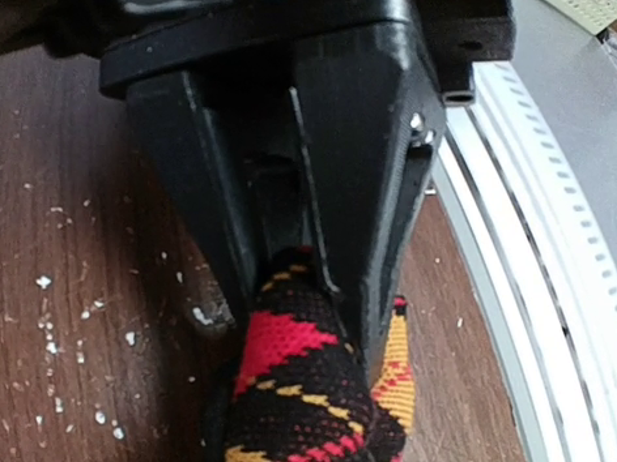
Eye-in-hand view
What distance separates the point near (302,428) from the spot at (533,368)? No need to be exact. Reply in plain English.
Best guess: 14 cm.
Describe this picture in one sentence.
A black gripper points down at a patterned knitted item in black, red and yellow, above a dark brown wood-grain surface scattered with white flecks, with curved white strips at the right.
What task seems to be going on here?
The gripper seems to be picking up or moving a piece of patterned knitted fabric.
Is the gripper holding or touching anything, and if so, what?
Yes, it appears to be gripping a knitted fabric item, possibly a sock, between its black fingers.
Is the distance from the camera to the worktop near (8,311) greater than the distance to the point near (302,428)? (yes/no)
yes
